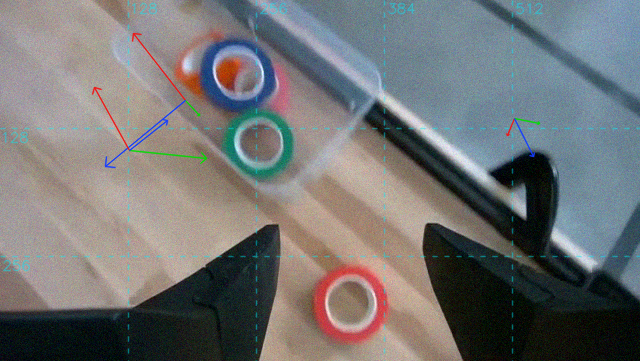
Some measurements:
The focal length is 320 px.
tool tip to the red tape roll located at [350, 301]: 19 centimeters
